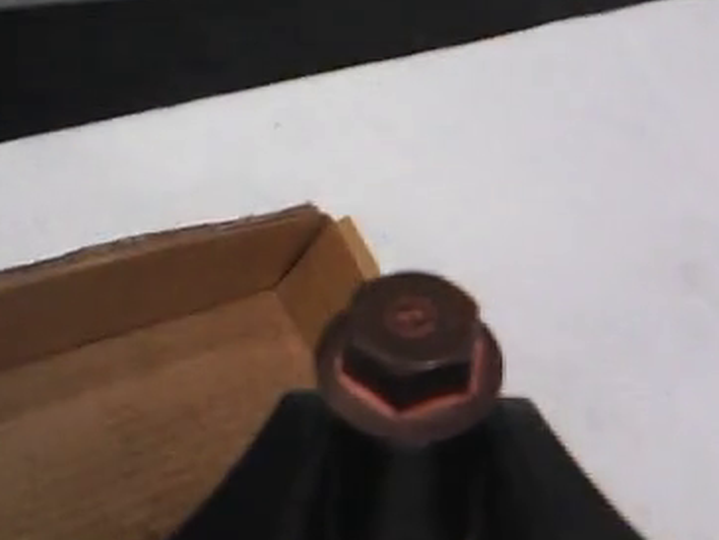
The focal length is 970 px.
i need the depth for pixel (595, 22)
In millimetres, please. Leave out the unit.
440
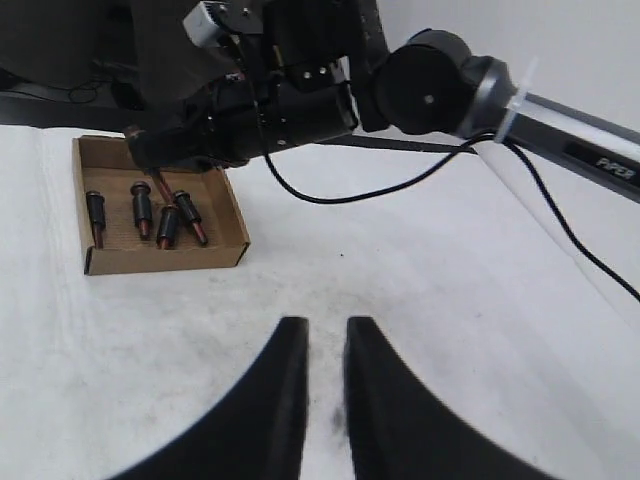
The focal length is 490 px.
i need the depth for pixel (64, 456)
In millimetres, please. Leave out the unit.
347
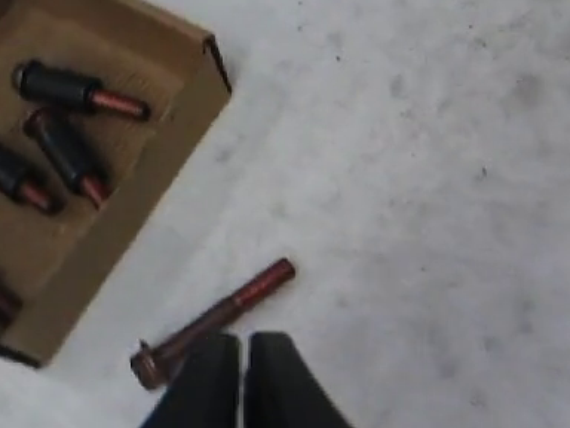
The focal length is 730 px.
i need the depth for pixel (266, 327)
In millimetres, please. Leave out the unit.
290
